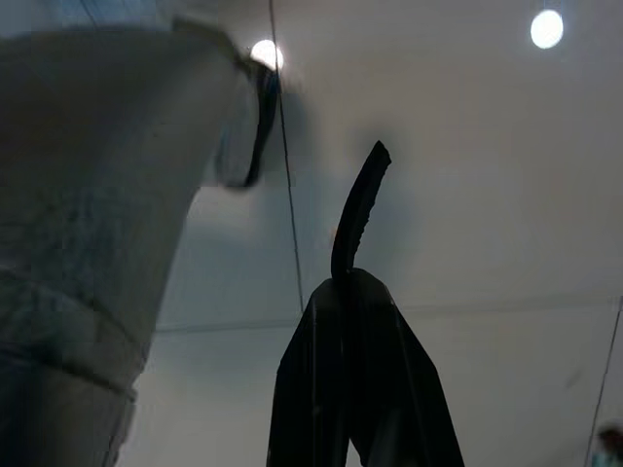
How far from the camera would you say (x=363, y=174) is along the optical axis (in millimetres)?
97

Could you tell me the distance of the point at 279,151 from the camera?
0.580 meters

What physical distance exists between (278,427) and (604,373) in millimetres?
914

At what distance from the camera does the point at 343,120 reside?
560mm

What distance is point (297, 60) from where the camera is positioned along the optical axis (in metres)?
0.539

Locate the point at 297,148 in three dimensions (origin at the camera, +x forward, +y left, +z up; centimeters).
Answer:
(57.6, 2.1, 11.9)

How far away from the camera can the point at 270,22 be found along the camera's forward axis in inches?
20.66

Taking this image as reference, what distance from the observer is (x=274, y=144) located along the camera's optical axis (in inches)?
22.81

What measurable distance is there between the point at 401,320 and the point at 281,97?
520 mm

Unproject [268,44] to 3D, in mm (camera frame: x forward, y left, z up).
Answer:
(535, 59, 252)

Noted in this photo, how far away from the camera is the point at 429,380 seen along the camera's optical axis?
0.231 ft

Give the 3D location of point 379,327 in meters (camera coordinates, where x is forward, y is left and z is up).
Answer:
(0.077, -0.013, -0.019)

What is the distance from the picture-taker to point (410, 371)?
0.071 meters

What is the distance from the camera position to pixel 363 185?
9.5cm
